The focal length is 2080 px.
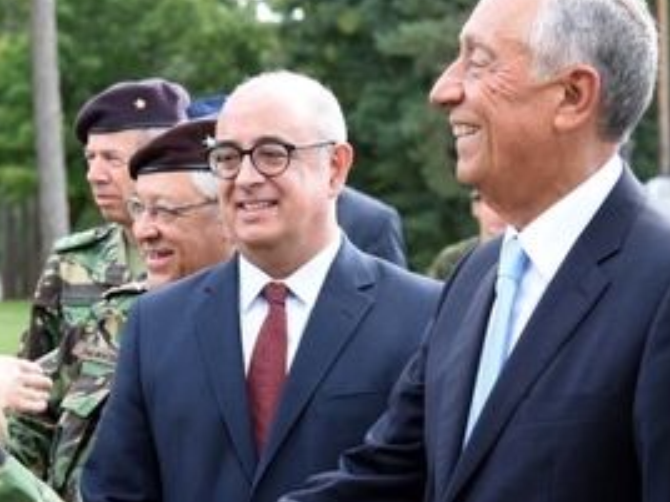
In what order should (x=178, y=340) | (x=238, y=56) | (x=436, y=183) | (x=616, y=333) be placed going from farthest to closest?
(x=238, y=56) → (x=436, y=183) → (x=178, y=340) → (x=616, y=333)

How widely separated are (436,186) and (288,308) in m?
40.4

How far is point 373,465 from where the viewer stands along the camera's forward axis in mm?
4008

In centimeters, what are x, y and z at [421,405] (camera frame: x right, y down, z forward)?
(16, 29, 394)

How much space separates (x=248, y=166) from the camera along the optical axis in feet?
15.1

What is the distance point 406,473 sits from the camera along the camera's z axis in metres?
3.98

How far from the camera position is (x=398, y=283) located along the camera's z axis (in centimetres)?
457

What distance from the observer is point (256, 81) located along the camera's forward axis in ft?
15.5

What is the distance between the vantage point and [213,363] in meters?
4.43

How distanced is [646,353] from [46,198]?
78.6 ft

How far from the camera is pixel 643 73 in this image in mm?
3635

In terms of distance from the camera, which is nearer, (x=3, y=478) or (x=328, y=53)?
(x=3, y=478)

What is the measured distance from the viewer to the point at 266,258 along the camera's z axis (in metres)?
4.57

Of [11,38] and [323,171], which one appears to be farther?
[11,38]

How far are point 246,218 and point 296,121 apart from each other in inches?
10.3

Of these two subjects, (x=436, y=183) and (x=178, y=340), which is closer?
(x=178, y=340)

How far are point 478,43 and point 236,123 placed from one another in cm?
113

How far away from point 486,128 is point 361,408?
944 millimetres

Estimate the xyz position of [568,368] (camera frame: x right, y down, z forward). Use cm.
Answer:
(37, 19, 330)

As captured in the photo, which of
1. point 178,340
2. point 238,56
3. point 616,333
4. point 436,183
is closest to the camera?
point 616,333

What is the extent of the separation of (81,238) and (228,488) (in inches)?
94.1

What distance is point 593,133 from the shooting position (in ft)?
11.7

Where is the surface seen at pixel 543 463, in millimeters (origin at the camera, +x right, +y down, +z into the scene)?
(329, 335, 3254)
